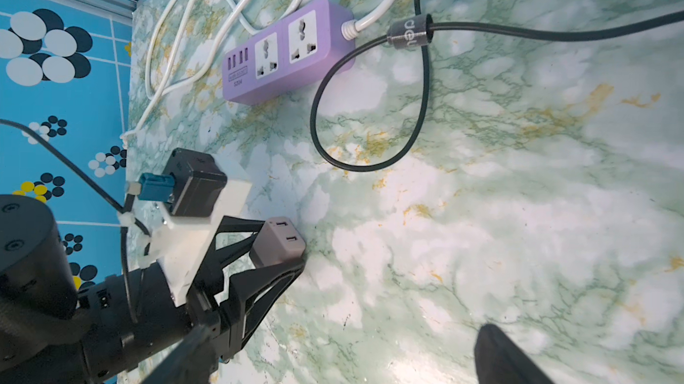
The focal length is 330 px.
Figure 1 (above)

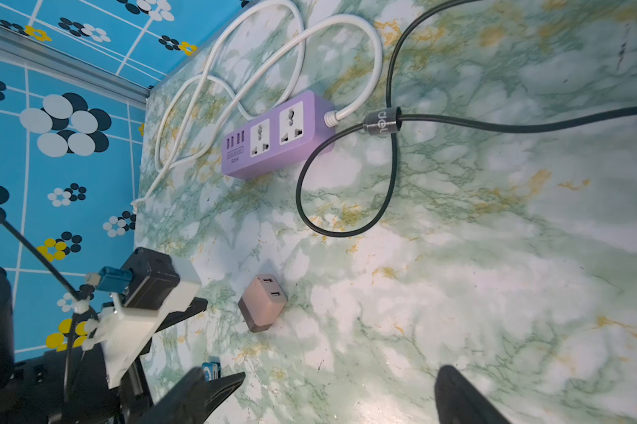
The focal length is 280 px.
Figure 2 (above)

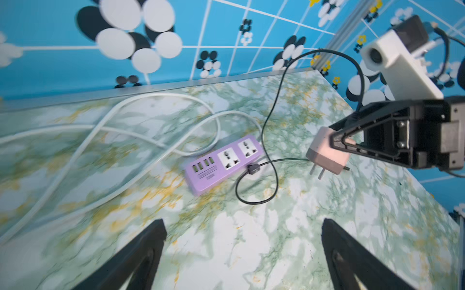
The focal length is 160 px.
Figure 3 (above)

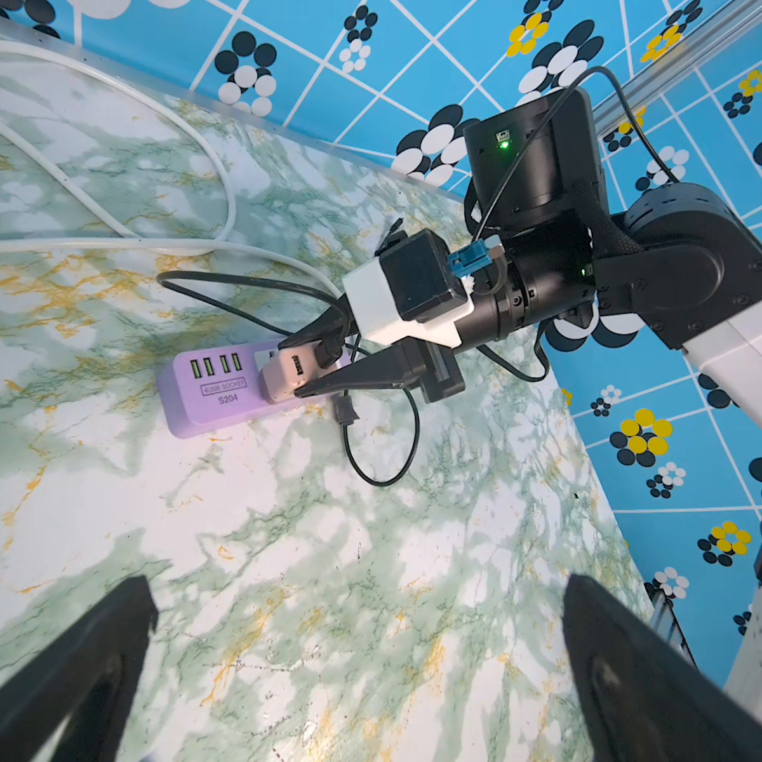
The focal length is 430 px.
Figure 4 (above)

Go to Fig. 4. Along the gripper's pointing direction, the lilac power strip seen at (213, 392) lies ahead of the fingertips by 18.9 cm.
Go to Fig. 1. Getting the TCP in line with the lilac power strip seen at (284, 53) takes 4.7 cm left and 3.6 cm up.
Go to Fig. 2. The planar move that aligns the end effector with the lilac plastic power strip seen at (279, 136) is 3.8 cm left and 3.3 cm up.
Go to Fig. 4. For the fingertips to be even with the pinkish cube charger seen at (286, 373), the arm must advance 18.3 cm.
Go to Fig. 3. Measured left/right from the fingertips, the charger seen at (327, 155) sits 10.8 cm right.
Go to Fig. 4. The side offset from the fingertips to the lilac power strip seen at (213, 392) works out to 9.3 cm left.
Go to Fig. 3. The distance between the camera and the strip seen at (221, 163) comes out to 30.9 cm.
